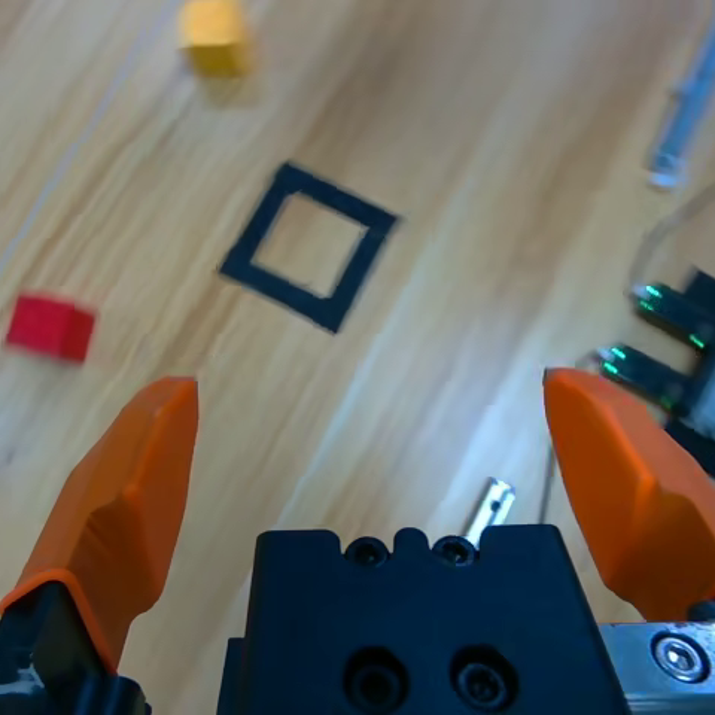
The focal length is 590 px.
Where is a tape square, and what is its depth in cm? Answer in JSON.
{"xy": [309, 246], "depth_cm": 43.7}
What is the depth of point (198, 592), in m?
0.401
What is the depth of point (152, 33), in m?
0.473
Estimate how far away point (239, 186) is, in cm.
44.8
